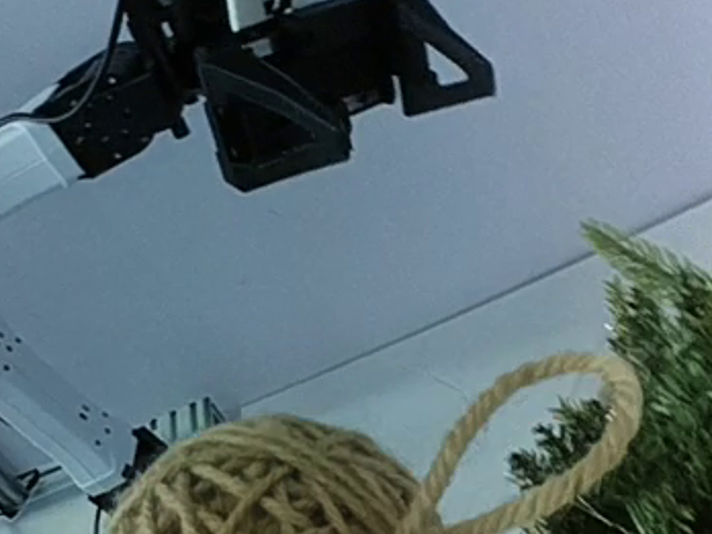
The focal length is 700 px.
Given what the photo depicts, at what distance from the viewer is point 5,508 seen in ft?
2.69

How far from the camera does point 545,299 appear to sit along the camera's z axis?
0.82 metres

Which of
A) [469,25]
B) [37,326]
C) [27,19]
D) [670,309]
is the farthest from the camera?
[37,326]

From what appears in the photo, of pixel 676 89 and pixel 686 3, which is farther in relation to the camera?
pixel 676 89

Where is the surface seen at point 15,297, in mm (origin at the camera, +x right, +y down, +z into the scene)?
(-374, 31, 712)

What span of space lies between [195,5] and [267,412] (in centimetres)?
57.4

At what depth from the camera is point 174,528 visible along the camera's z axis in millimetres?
85

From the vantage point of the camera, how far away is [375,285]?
80.9 centimetres

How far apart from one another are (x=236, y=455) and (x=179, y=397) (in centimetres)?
78.0

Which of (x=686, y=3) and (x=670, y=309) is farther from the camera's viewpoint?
(x=686, y=3)

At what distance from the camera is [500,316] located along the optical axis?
82.7 cm

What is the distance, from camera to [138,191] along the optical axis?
2.253 ft

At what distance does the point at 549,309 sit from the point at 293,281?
0.30 m

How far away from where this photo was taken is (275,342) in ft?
2.69

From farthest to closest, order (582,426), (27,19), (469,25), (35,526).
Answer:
1. (35,526)
2. (469,25)
3. (27,19)
4. (582,426)

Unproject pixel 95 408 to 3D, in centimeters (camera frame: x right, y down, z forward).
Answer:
(-23.1, 12.5, 58.7)

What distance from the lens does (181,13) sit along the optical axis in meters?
0.37

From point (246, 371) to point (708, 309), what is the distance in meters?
0.68

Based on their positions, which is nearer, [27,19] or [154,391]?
[27,19]

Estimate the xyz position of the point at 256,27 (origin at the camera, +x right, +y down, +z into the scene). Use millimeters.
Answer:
(-47, -119, 333)

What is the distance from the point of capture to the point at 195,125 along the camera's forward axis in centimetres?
66.4

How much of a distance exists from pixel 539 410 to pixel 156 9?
1.741 ft

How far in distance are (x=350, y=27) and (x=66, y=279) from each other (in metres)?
0.51
